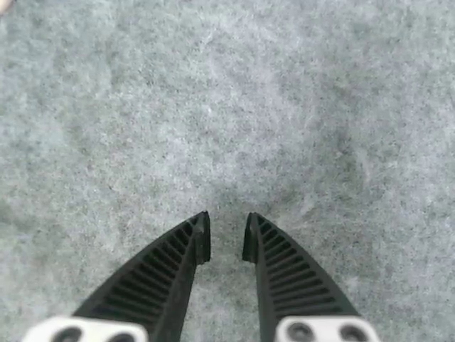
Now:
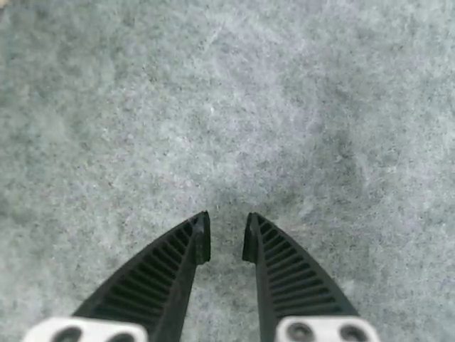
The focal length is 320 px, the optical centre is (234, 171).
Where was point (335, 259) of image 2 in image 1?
[339, 256]
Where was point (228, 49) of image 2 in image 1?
[224, 49]
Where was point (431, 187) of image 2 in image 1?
[433, 180]
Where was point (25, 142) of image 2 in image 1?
[25, 150]
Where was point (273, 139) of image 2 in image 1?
[271, 137]
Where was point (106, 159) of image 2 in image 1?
[106, 163]
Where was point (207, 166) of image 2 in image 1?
[207, 167]
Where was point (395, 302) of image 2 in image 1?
[401, 298]
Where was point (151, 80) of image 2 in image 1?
[148, 84]
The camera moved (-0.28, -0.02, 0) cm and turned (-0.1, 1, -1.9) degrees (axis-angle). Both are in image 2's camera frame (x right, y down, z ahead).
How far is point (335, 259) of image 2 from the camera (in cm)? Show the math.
Match in image 1: (339, 256)
Lens distortion: small
Without the rotation = (339, 256) rotated by (0.1, -1, 1.9) degrees = (330, 258)
Parallax in x = 330 - 335 = -5 px, too small to triangulate
Depth by eye ≈ 15.5 cm
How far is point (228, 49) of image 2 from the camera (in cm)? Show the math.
Match in image 1: (224, 49)
Lens distortion: small
Without the rotation = (224, 49) rotated by (0.1, -1, 1.9) degrees = (222, 48)
Parallax in x = 222 - 228 = -6 px, too small to triangulate
Depth by eye ≈ 15.6 cm
